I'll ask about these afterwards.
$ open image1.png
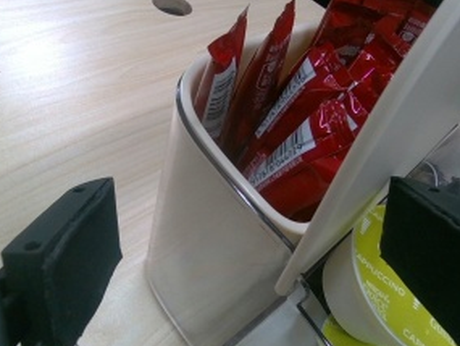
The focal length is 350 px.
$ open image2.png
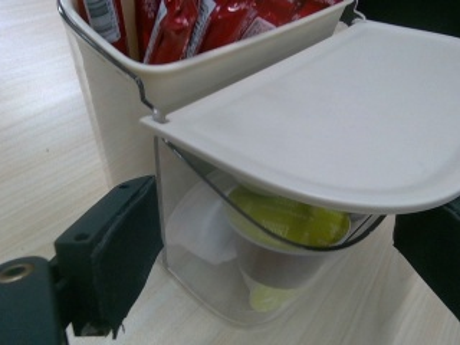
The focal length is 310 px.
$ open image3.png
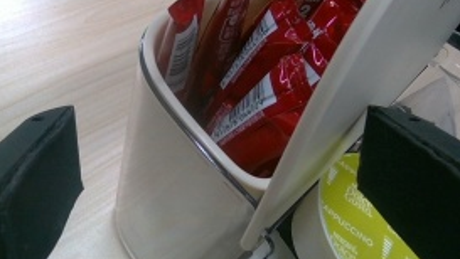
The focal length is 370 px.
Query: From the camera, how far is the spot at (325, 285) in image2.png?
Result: 20.8cm from the camera.
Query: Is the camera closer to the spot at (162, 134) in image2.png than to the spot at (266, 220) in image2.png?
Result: Yes.
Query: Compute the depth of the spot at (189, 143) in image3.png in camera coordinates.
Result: I'd estimate 10.7cm.
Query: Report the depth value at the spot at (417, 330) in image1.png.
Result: It's roughly 11.2cm from the lens.
